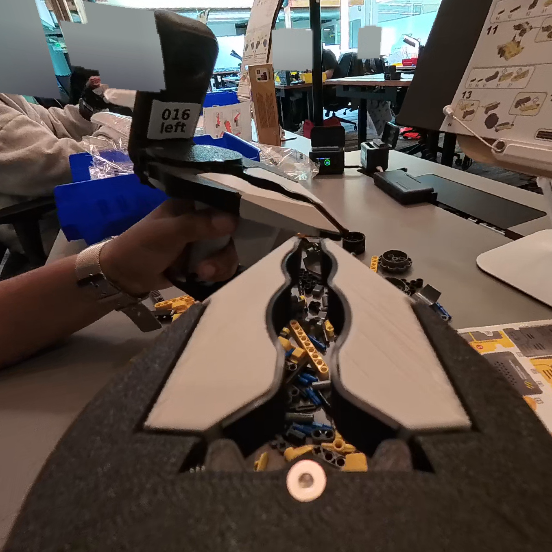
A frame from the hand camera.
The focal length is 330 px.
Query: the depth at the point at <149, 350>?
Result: 85 mm, roughly.
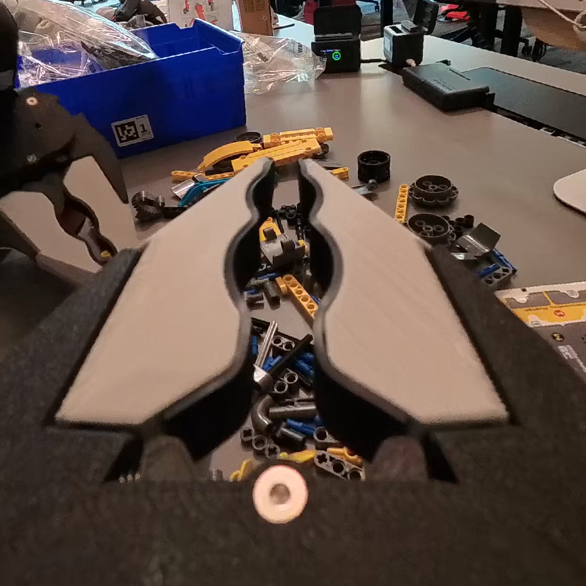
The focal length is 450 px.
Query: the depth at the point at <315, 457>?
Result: 223 mm, roughly.
